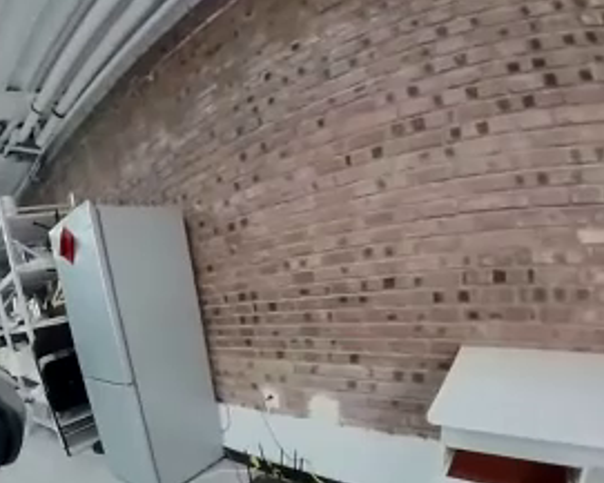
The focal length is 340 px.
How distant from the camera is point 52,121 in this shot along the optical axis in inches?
86.33

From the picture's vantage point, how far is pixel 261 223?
5.388 feet

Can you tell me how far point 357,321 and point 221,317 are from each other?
747 millimetres

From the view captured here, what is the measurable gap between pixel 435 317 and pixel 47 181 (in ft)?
11.483

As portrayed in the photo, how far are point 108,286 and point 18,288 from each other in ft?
4.209

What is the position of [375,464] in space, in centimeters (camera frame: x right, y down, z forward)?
(38.8, 93.0, 131.8)

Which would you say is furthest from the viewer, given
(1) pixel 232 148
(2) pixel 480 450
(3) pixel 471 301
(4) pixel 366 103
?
(1) pixel 232 148

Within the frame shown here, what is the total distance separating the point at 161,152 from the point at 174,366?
1.275 meters

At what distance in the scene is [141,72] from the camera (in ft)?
6.742

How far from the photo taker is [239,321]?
171.1cm

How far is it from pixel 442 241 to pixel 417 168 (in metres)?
0.270

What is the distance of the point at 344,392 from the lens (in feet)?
4.678

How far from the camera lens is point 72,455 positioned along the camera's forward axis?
1685 millimetres

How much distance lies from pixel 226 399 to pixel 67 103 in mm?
2318

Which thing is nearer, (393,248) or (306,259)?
(393,248)

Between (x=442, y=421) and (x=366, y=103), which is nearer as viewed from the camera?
(x=442, y=421)

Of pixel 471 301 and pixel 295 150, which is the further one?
pixel 295 150

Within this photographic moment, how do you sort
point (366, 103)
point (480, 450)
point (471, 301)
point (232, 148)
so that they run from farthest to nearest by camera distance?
point (232, 148), point (366, 103), point (471, 301), point (480, 450)

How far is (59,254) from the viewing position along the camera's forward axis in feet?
4.899

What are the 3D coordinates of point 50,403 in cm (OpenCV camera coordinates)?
(-178.0, 108.5, 175.4)

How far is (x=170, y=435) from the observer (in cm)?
139.8

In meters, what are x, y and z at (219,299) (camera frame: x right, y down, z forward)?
(-0.431, 0.298, 1.775)

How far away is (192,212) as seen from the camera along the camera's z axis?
73.46 inches
